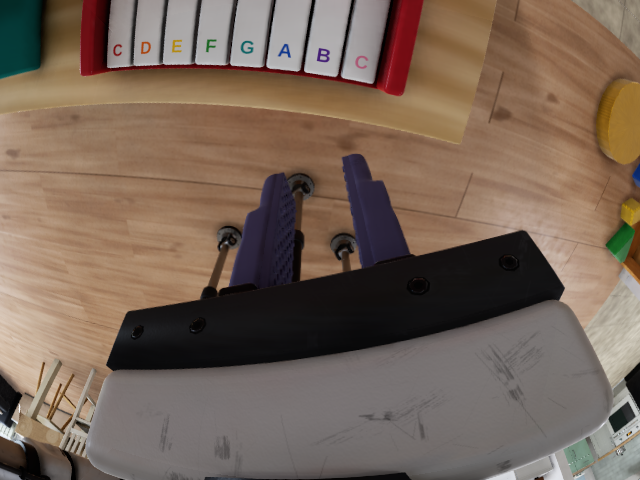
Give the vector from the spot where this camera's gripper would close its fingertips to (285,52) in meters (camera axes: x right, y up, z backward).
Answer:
(-0.027, 0.125, -0.070)

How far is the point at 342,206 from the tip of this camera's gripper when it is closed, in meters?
0.930

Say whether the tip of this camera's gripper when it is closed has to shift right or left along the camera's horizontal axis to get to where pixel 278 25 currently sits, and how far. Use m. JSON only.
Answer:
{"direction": "left", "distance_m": 0.033}

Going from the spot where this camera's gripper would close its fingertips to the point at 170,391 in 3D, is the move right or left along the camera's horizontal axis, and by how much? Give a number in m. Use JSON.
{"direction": "left", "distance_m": 0.030}

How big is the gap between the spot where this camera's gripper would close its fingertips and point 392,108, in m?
0.194

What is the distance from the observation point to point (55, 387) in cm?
209.8

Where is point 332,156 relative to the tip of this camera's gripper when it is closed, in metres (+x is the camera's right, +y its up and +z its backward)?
(0.041, 0.241, -0.821)

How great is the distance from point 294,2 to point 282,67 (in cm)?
5.8

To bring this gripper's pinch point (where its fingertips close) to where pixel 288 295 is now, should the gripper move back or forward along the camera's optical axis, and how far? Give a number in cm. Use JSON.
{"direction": "back", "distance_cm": 8.3}

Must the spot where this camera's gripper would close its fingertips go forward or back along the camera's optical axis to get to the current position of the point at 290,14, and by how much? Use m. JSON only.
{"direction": "forward", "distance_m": 0.052}

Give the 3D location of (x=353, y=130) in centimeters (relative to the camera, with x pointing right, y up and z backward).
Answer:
(10.5, 34.4, -92.3)

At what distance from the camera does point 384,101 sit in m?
0.289

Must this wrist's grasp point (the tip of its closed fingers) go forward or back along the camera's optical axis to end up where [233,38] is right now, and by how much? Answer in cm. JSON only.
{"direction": "forward", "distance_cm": 6.1}

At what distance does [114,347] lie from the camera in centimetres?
6.8

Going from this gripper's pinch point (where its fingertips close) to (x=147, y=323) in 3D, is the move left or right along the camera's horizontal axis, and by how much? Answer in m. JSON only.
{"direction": "left", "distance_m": 0.045}

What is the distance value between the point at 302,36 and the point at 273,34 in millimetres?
24

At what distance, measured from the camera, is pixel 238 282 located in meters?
0.093

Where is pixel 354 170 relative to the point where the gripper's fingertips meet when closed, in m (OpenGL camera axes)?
(0.016, 0.000, 0.023)

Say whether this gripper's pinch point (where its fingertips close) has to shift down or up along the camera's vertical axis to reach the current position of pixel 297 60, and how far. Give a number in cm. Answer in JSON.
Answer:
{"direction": "up", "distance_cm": 11.9}

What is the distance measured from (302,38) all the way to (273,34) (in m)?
0.024
